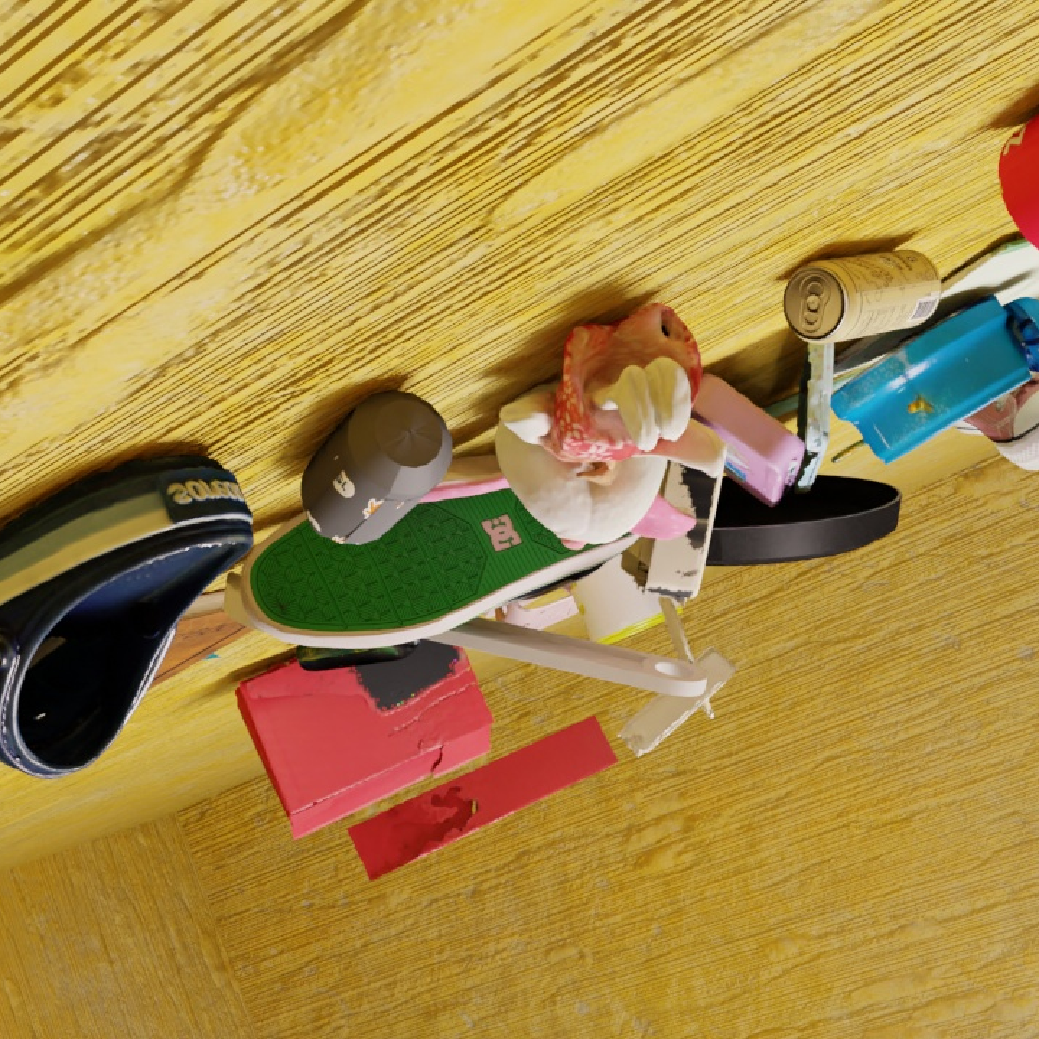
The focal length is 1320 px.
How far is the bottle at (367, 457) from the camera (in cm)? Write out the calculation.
Opposite edges: (313, 527), (434, 407)
True size ≈ 7.3 cm
Size in pixels = √((434 − 313)² + (527 − 407)²) = 170 px
Depth = focal length × true size ÷ size in pixels = 1320 × 7.3 ÷ 170 = 56.7 cm
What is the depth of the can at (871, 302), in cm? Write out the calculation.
Opposite edges: (783, 307), (941, 286)
True size ≈ 7.5 cm
Size in pixels = √((941 − 783)² + (307 − 286)²) = 159 px
Depth = focal length × true size ÷ size in pixels = 1320 × 7.5 ÷ 159 = 62.3 cm
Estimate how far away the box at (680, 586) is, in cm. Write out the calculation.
Opposite edges: (670, 464), (660, 743)
True size ≈ 16.9 cm
Size in pixels = √((670 − 660)² + (743 − 464)²) = 279 px
Depth = focal length × true size ÷ size in pixels = 1320 × 16.9 ÷ 279 = 80.0 cm
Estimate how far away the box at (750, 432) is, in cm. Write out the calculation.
Opposite edges: (694, 402), (808, 489)
True size ≈ 8.9 cm
Size in pixels = √((808 − 694)² + (489 − 402)²) = 143 px
Depth = focal length × true size ÷ size in pixels = 1320 × 8.9 ÷ 143 = 82.2 cm
